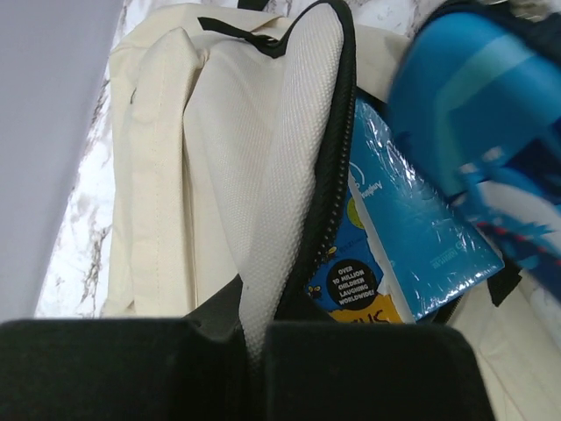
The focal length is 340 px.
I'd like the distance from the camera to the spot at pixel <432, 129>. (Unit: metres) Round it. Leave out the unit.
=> 0.17
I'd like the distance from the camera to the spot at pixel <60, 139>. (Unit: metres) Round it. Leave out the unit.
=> 0.42
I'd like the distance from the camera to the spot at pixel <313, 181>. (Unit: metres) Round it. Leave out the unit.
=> 0.09
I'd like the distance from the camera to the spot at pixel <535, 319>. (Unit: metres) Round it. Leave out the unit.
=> 0.26
